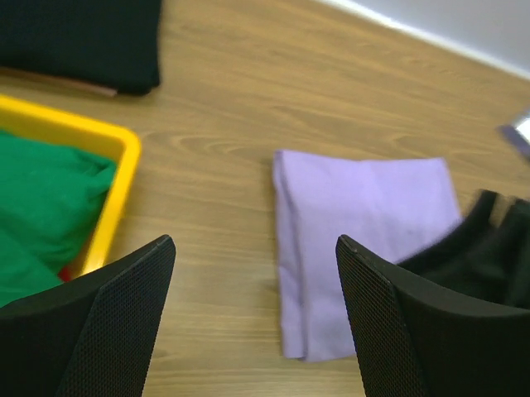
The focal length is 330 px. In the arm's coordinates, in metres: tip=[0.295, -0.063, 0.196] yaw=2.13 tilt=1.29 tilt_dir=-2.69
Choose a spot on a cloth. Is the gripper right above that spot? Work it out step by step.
Cloth: pixel (396, 206)
Where the gripper would land: (198, 292)
Error right in the image ≈ 0.240 m
Error up in the image ≈ 0.113 m
Image right, in the arm's axes = (cos(yaw), sin(yaw)) = (cos(2.13), sin(2.13)) = (-0.531, 0.848)
Image up, in the arm's axes = (-sin(yaw), cos(yaw)) = (-0.848, -0.531)
Move = error right * image right + error up * image up = 0.240 * (-0.531, 0.848) + 0.113 * (-0.848, -0.531) = (-0.223, 0.144) m
Target = tip + move = (0.295, -0.063) + (-0.223, 0.144) = (0.072, 0.081) m
Length of the move = sqrt((-0.223)^2 + 0.144^2) = 0.265 m
Lined up (within 0.02 m)? 0.265 >= 0.02, so no
